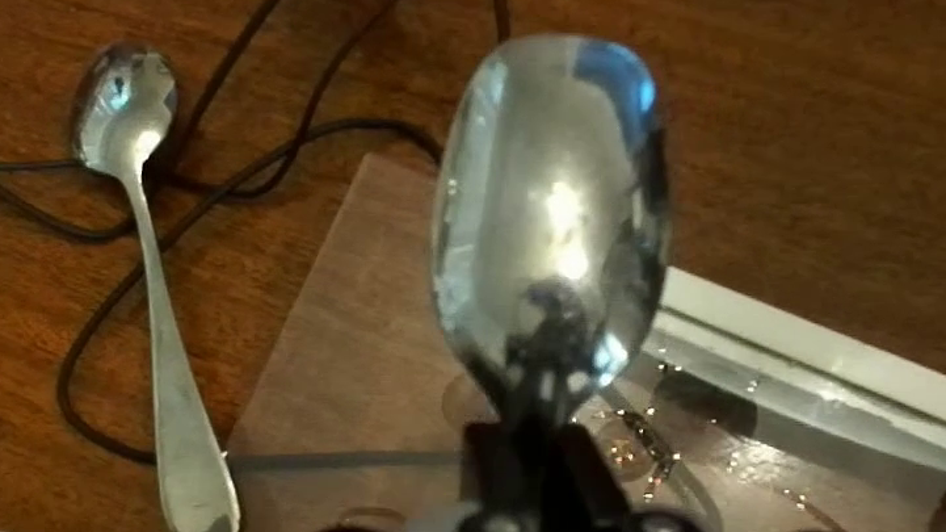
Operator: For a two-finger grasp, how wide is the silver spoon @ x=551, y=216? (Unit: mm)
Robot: 38 millimeters or so.
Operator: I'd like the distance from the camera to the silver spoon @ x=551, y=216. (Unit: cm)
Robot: I'd say 15.2 centimeters.
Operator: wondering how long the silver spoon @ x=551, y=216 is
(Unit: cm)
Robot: It comes to about 6.4 centimeters.
